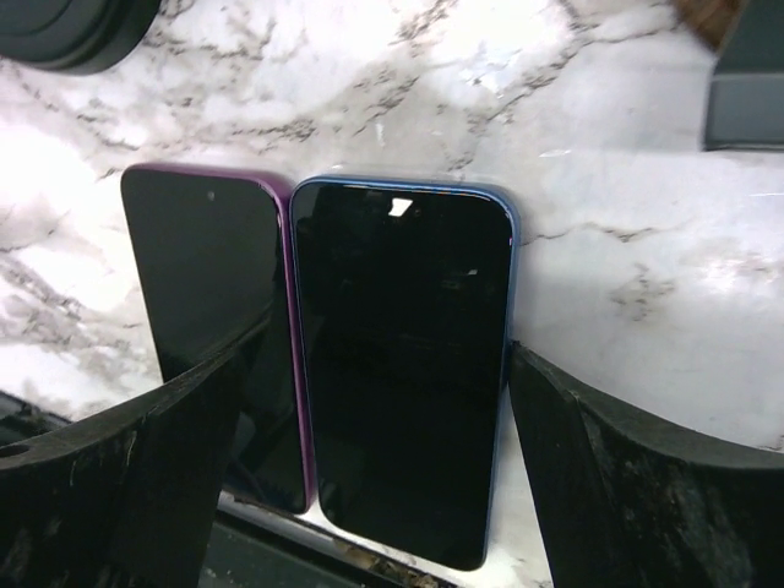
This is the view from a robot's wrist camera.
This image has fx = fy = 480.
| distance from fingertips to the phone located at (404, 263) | 32 mm. |
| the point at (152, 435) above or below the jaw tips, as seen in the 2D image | Below. |
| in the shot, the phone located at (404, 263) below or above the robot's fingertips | Above. |
